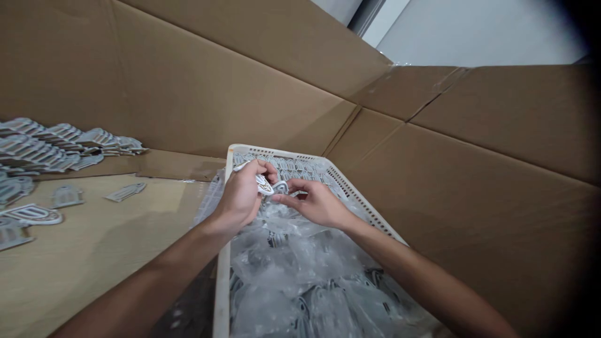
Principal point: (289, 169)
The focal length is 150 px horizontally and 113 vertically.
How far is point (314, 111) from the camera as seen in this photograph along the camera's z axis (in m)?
0.609

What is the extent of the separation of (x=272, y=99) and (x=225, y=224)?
63.1 cm

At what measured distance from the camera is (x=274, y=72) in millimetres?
576

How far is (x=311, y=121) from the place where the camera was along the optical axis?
628 mm

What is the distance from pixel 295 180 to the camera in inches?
10.35

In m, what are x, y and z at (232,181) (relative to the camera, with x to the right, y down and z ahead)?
(-0.071, 0.019, 0.185)

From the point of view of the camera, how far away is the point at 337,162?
27.87 inches

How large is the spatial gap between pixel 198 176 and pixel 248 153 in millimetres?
192

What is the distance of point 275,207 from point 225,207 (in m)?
0.215

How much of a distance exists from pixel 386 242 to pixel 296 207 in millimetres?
142

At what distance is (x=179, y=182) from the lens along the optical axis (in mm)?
448

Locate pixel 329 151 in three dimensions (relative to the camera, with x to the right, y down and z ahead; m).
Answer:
(0.189, -0.118, 0.698)

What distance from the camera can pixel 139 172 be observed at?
0.428m

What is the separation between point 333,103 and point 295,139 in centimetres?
24.1

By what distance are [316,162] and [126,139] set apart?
64.8cm

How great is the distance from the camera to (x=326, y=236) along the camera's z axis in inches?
14.52

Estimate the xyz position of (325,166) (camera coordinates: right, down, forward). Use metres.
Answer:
(0.159, -0.022, 0.653)

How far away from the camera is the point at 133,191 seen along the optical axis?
1.211 feet
